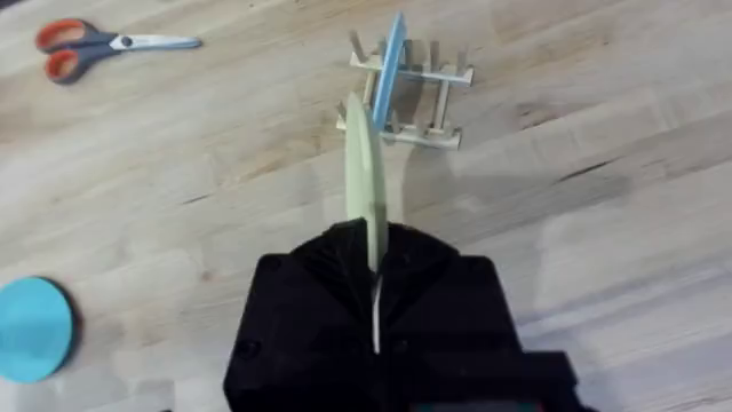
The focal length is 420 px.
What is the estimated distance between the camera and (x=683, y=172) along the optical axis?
393 mm

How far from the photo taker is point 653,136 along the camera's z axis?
15.76 inches

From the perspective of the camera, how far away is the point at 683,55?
404mm

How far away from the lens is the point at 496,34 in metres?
0.433

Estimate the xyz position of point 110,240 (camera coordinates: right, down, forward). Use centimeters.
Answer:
(-29.5, 4.6, 47.4)

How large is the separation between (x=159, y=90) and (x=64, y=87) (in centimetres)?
12.6

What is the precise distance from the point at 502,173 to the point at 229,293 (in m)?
0.311

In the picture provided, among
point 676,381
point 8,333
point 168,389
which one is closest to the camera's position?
point 676,381

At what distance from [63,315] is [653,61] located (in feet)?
2.215

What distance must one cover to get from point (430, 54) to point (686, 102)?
250mm

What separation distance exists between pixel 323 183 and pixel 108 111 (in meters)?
0.276

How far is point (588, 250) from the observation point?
1.307 ft

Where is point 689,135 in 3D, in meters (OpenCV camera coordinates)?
(0.302, -0.061, 0.396)

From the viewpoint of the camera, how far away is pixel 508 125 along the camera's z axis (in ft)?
1.382

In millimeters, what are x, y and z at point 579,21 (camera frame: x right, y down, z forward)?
(210, -181, 422)

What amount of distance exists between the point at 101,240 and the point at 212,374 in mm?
199

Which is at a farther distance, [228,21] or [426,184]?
[228,21]

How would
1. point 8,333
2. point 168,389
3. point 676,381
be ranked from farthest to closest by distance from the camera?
point 8,333
point 168,389
point 676,381

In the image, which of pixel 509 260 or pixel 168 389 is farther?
pixel 168 389

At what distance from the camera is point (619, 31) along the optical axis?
0.415 meters

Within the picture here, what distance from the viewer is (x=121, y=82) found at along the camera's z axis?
49.1cm

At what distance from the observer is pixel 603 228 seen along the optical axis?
39.8cm

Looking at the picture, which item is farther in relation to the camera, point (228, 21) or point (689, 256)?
point (228, 21)
